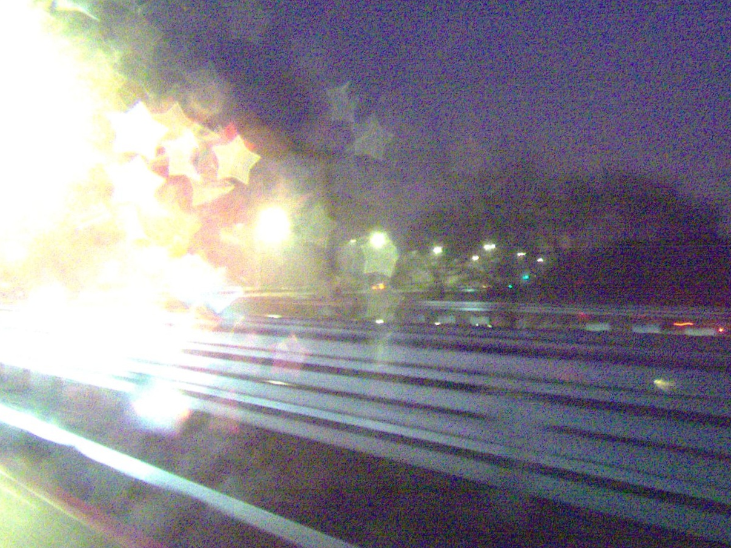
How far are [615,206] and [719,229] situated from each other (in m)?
5.44

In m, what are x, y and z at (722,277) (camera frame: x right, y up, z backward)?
(18.87, -0.15, -30.53)

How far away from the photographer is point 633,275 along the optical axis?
101 ft

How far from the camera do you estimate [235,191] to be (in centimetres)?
2351

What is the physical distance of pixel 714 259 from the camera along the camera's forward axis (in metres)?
27.9

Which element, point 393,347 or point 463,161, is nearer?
point 393,347

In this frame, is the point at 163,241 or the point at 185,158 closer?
the point at 185,158

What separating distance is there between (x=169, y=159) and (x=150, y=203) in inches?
871

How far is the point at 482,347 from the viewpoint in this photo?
12470 mm

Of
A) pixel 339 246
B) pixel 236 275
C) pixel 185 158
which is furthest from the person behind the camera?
pixel 236 275

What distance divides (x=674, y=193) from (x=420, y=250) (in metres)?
32.0

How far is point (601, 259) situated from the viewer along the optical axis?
2861cm

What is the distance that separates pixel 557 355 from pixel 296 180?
1555 centimetres

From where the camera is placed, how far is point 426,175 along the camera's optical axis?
30289mm

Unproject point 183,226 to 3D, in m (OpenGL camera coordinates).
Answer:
(-12.28, 3.15, -42.23)

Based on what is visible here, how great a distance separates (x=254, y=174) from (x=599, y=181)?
18800 mm

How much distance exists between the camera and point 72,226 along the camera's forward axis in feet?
267

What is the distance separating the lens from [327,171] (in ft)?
86.1

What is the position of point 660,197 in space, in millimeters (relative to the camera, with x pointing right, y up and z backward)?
(14786, 3713, -29259)

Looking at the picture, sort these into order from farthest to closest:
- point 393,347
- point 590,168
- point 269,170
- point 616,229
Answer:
point 590,168
point 616,229
point 269,170
point 393,347

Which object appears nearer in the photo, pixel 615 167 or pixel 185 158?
pixel 185 158

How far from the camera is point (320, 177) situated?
86.1ft

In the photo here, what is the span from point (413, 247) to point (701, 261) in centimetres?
3451
